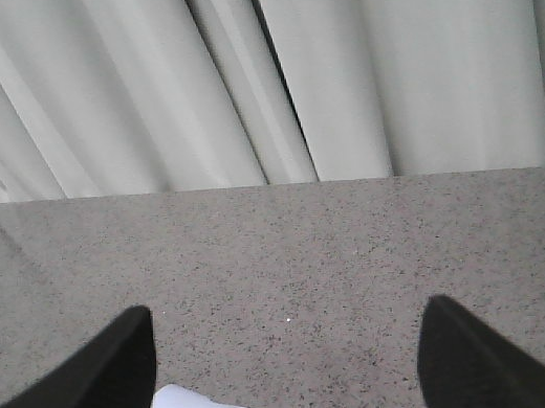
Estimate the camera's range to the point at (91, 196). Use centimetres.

85.3 cm.

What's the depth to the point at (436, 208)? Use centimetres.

54.1 cm.

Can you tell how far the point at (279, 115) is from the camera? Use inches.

24.3 in.

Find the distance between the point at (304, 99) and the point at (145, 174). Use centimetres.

30.7 cm.

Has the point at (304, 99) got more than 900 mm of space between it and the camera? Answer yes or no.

No.

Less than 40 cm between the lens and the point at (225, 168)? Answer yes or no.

No.

